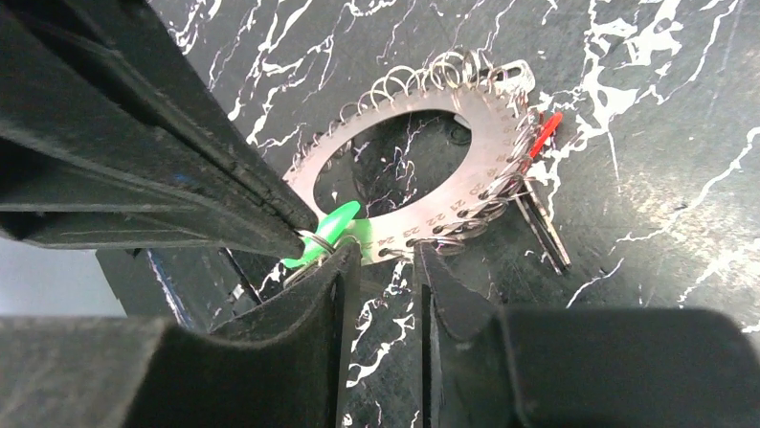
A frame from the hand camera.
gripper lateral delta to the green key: 0.021 m left
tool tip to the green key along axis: 0.024 m
